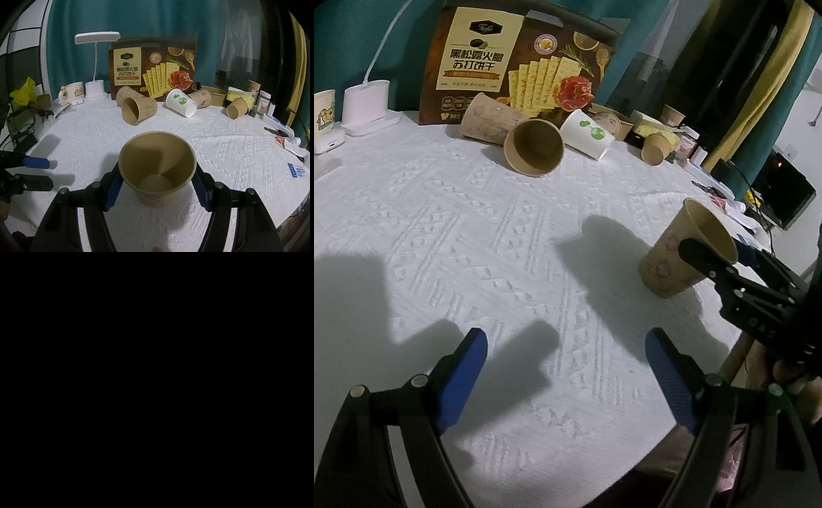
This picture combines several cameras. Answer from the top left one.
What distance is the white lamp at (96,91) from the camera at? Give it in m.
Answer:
0.479 metres.
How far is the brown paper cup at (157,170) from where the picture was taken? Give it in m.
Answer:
0.166 metres.
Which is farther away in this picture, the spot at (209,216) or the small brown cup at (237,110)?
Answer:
The small brown cup at (237,110).
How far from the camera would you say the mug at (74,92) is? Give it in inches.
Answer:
16.9 inches.
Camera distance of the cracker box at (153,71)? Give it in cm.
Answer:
39.9 centimetres.
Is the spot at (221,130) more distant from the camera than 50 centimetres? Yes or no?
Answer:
No.
